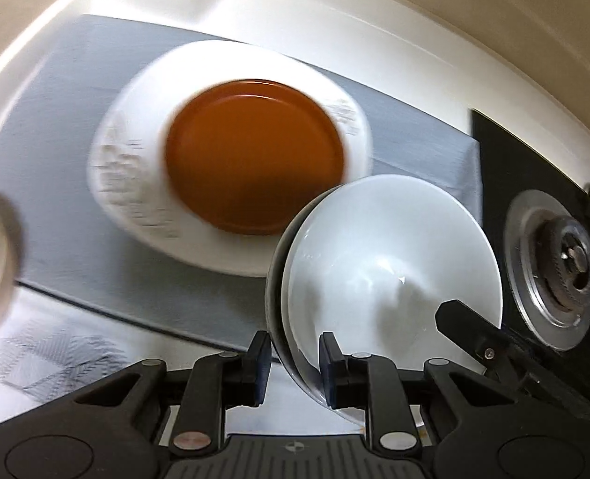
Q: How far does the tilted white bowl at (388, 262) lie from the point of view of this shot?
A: 7.0 in.
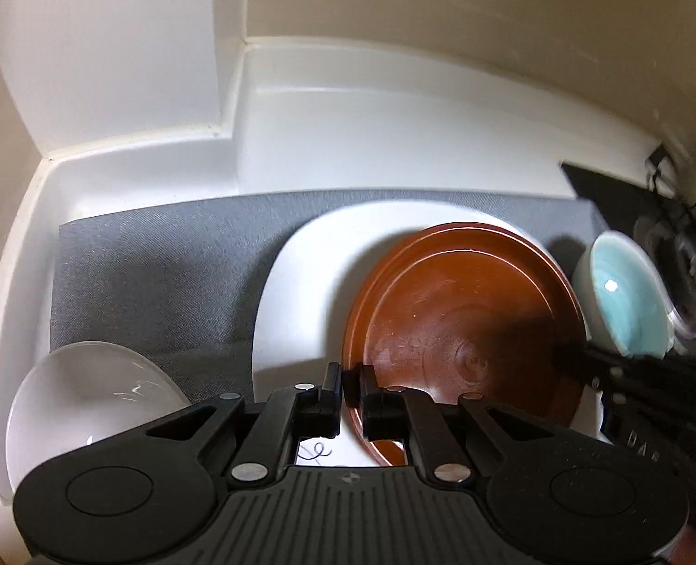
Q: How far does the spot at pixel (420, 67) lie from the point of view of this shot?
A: 12.1 in.
